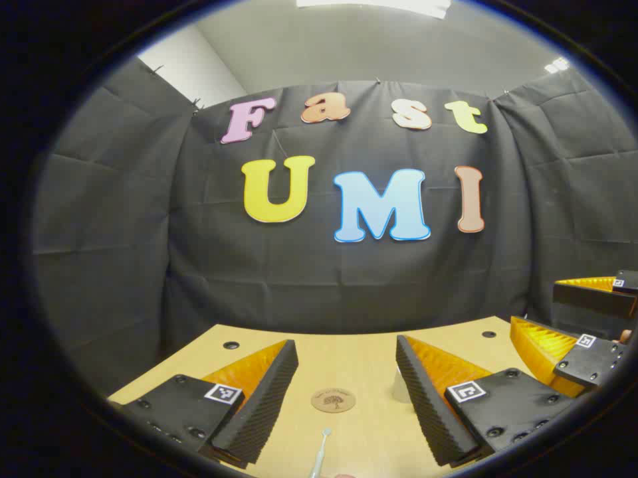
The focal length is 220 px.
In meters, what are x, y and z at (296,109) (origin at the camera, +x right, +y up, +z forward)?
(-0.150, 0.822, 0.986)

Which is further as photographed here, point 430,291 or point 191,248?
point 191,248

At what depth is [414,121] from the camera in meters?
0.878

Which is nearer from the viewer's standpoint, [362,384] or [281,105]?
[362,384]

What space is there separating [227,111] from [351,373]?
5.374ft

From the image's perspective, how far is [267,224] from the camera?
94.2 centimetres

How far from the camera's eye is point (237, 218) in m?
0.960

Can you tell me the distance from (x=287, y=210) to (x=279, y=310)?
512 mm

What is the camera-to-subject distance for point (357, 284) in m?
0.867

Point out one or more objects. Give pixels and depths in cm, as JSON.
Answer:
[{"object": "desktop", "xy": [353, 362], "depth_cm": 55.1}]

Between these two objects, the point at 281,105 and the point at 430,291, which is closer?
the point at 430,291

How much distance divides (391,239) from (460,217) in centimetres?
36.0

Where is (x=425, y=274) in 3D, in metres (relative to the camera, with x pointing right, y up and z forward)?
(0.456, -0.174, 0.825)

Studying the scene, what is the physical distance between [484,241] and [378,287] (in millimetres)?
579

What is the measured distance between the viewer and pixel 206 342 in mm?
625

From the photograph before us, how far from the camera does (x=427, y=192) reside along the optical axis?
0.850 meters

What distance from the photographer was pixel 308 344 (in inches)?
27.07

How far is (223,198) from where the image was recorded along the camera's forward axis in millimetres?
978
